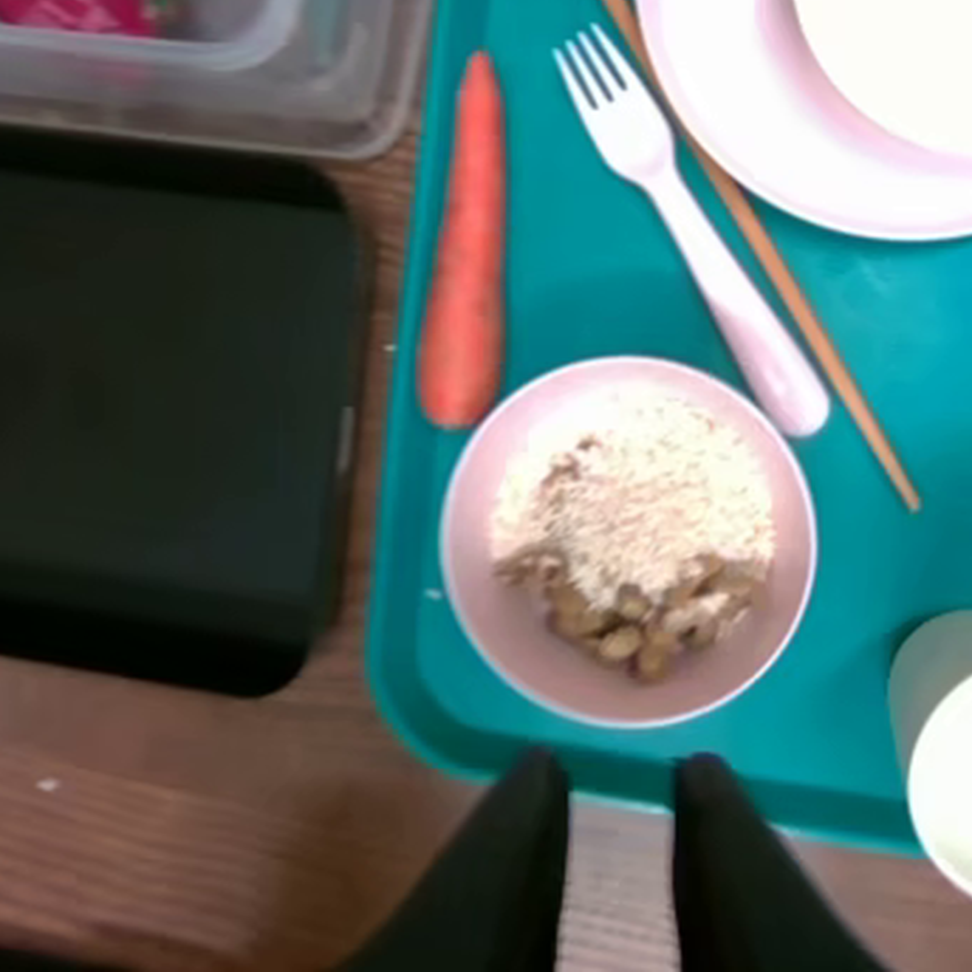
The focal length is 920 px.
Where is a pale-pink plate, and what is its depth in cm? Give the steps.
Pixel: (546, 665)
Endpoints: (628, 357), (628, 727)
Apparent span = 727 - 357 = 370 px
Physical span ~ 12.1 cm
Depth = focal length * physical span / apparent span = 920 * 12.1 / 370 = 30.1 cm
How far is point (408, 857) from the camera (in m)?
0.365
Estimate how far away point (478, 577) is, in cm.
31.4
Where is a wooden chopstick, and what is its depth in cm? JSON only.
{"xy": [639, 55], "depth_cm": 32.2}
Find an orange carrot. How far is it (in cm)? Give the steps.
Pixel: (464, 312)
Endpoints: (455, 426), (482, 51)
Apparent span = sqrt((482 - 455)**2 + (426 - 51)**2) = 376 px
Physical span ~ 13.2 cm
Depth = focal length * physical span / apparent span = 920 * 13.2 / 376 = 32.3 cm
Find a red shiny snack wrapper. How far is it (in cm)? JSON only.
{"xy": [26, 1], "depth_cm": 30.7}
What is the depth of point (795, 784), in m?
0.343
